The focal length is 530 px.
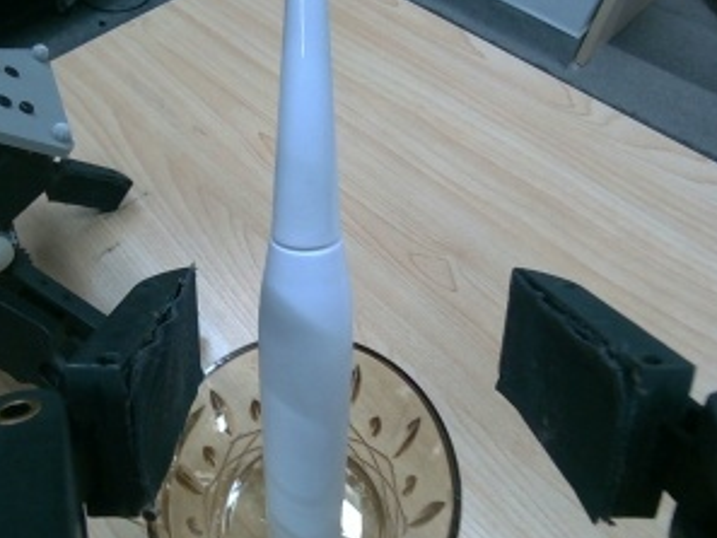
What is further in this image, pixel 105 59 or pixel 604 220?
pixel 105 59

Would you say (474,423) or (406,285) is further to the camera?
(406,285)

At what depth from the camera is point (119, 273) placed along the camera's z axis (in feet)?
0.884

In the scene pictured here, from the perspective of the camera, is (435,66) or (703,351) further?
(435,66)

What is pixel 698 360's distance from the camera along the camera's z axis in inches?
10.61

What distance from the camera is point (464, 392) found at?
0.250 m

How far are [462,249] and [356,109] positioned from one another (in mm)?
123

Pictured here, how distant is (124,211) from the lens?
29.2cm

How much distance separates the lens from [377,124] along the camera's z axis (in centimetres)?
34.1

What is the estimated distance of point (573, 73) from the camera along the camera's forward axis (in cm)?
132.4

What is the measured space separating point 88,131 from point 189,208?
0.098 meters

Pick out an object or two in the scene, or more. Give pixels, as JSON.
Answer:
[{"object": "white electric toothbrush", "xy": [307, 307]}, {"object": "amber patterned glass", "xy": [401, 462]}]

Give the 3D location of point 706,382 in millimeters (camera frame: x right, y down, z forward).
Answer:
(163, 54, 263)

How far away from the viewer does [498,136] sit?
0.342 m

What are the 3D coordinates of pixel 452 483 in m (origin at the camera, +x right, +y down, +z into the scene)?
(0.023, 0.053, 0.132)

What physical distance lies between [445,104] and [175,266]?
205 millimetres

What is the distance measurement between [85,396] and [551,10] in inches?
57.91

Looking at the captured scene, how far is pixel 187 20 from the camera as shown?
1.273ft
